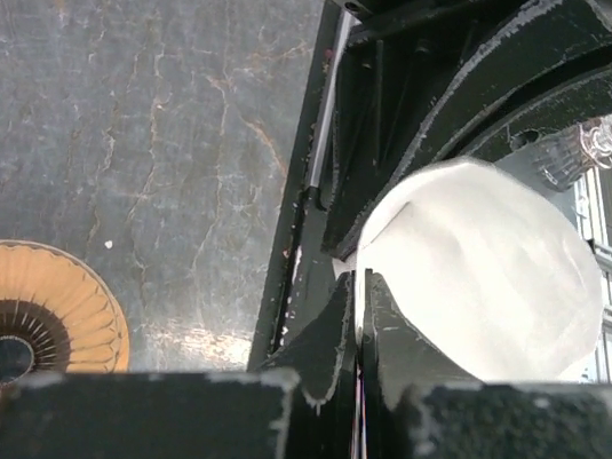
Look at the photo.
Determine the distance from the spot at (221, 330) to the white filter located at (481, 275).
roughly 37.1 centimeters
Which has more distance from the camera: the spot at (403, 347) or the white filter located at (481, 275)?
The white filter located at (481, 275) is more distant.
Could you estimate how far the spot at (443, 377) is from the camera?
7.3 centimeters or so.
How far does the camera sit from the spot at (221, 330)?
Somewhere near 48.4 centimeters.
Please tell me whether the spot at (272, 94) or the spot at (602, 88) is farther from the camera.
The spot at (272, 94) is more distant.
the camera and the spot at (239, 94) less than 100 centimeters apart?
yes
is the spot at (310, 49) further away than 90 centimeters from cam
no
